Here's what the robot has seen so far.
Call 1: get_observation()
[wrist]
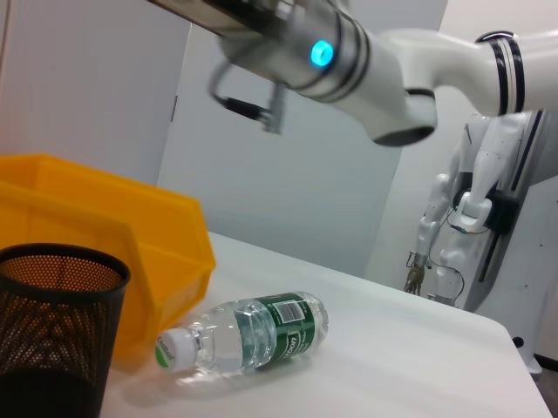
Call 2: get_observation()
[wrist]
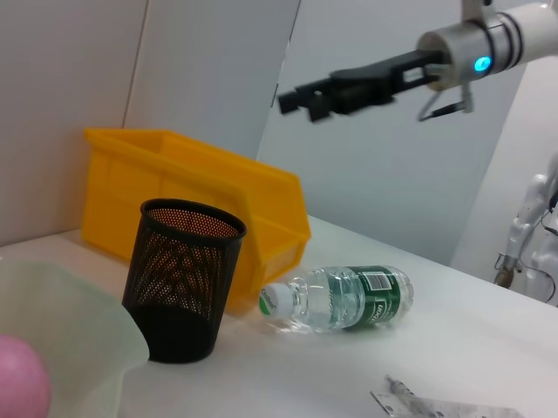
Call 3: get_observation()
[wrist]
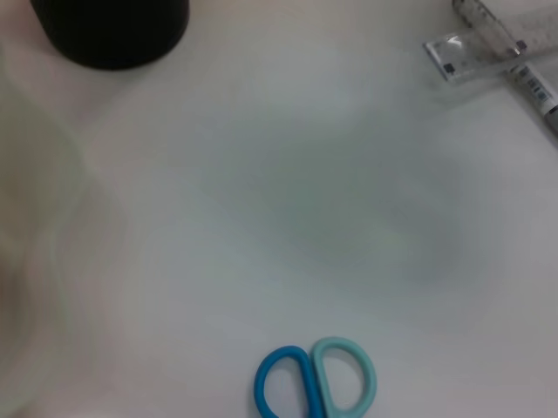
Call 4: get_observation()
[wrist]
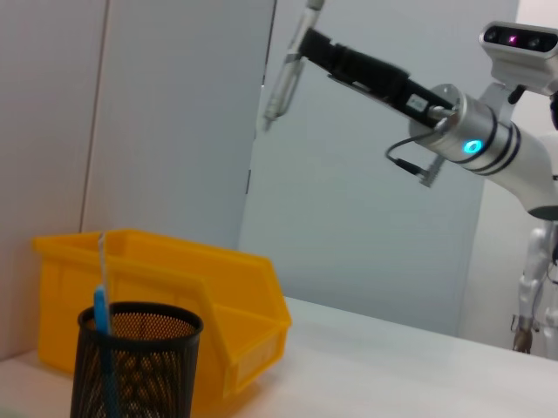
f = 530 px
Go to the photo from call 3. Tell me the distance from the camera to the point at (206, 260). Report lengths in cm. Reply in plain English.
The photo places the point at (206, 260) at a depth of 25.0 centimetres.
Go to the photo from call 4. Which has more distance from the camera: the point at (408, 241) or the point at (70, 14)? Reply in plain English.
Of the point at (70, 14) and the point at (408, 241), the more remote from the camera is the point at (408, 241).
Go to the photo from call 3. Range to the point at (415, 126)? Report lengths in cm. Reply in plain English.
Measured from the camera, the point at (415, 126) is 28.4 centimetres away.
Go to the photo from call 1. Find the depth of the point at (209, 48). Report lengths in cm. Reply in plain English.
The point at (209, 48) has a depth from the camera of 87.9 centimetres.
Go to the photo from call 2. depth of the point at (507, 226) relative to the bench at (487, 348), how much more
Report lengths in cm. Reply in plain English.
Measured from the camera, the point at (507, 226) sits behind the bench at (487, 348) by 190.0 centimetres.
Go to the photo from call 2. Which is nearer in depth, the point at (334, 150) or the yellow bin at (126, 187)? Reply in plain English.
Depth-wise, of the point at (334, 150) and the yellow bin at (126, 187), the nearer is the yellow bin at (126, 187).
